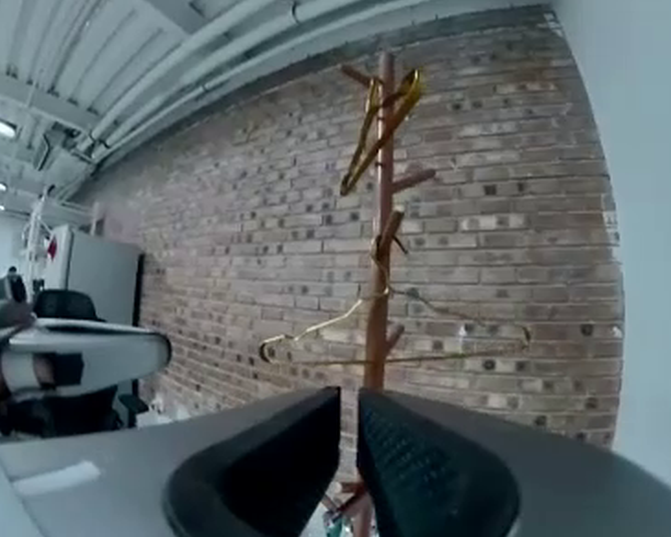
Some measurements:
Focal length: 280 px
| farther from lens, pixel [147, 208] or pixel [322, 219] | Pixel [147, 208] |
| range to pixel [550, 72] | 73 centimeters |
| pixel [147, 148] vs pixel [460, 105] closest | Pixel [460, 105] |
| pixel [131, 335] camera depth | 15 centimeters |
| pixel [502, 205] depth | 80 centimeters |
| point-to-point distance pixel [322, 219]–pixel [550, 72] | 107 centimeters |
